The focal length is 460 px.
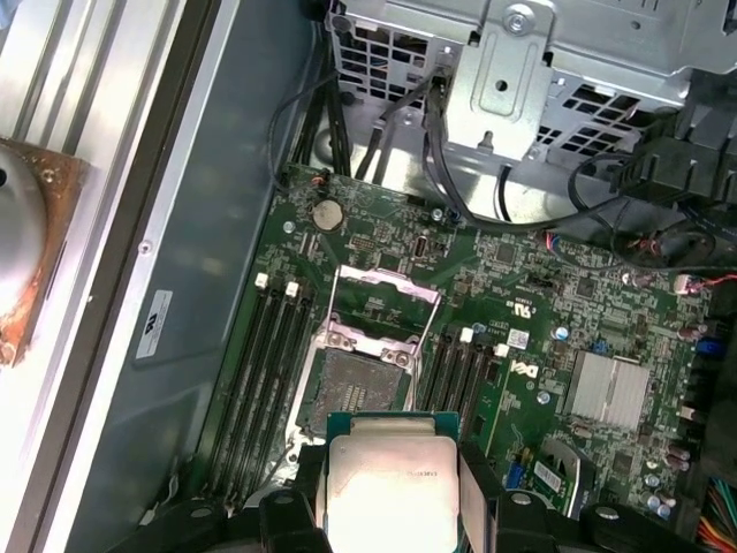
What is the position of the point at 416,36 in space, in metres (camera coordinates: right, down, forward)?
(0.027, -0.130, 0.242)

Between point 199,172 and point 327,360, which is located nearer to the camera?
point 199,172

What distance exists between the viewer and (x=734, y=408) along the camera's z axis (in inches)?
10.60

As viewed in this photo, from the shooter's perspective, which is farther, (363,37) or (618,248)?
(618,248)

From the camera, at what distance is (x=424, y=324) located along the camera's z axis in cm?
30.5

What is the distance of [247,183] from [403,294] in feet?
0.401

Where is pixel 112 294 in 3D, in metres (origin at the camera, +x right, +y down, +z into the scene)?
(-0.088, 0.005, 0.157)

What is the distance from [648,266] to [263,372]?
10.01 inches

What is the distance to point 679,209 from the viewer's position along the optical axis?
25.6 cm

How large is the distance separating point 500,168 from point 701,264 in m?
0.148

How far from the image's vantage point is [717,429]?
10.88 inches

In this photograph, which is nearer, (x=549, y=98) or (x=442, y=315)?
(x=549, y=98)

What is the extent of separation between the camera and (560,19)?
0.236 meters

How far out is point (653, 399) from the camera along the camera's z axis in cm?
30.0

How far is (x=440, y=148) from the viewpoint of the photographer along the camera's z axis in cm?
24.8

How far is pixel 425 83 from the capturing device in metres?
0.281

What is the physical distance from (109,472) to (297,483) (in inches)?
4.60
